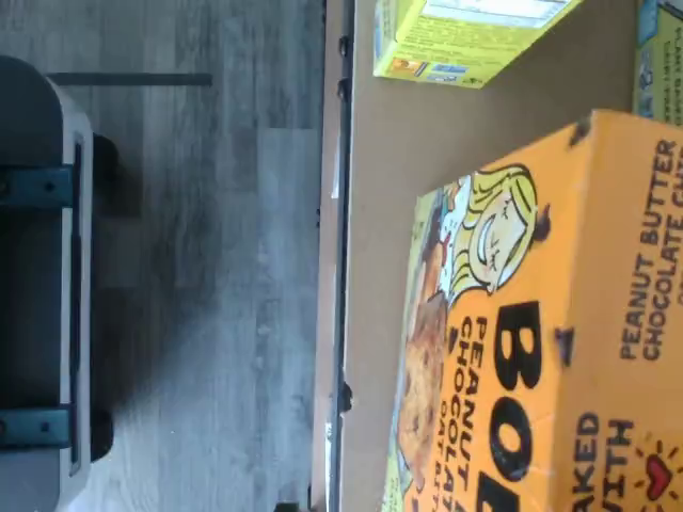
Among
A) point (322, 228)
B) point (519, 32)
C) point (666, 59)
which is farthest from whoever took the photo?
point (322, 228)

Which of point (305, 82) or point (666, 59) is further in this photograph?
point (305, 82)

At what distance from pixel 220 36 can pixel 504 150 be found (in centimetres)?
82.2

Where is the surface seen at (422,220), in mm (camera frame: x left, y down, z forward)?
(-29, -19, 262)

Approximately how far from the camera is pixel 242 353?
98.8 cm

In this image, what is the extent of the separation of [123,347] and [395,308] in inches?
31.23

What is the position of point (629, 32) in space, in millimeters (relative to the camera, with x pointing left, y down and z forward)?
(-123, -104, 287)

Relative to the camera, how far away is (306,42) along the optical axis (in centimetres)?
100.8

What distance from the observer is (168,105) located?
3.249 ft

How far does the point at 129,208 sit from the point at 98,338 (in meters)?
0.202

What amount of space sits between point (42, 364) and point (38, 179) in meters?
0.183

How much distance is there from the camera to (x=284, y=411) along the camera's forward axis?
3.251 feet

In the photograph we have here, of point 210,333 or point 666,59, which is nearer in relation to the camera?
point 666,59

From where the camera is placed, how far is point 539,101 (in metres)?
0.284

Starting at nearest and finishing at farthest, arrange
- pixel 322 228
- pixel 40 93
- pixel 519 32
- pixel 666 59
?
pixel 519 32 < pixel 666 59 < pixel 40 93 < pixel 322 228

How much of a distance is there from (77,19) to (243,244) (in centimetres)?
42.4

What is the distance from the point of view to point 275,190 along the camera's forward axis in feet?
3.280

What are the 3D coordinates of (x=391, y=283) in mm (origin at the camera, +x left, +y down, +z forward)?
(-18, 7, 278)

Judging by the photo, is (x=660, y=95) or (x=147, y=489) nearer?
(x=660, y=95)

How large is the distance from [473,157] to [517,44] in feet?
0.201

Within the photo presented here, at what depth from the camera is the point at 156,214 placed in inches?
38.79

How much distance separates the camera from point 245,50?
1.001 meters

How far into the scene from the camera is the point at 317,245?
100.4 cm
